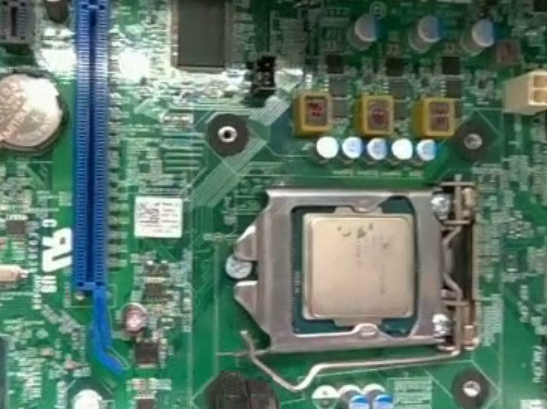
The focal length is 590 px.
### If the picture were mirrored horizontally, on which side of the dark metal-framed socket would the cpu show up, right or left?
Left.

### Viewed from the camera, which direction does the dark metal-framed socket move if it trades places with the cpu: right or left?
Right.

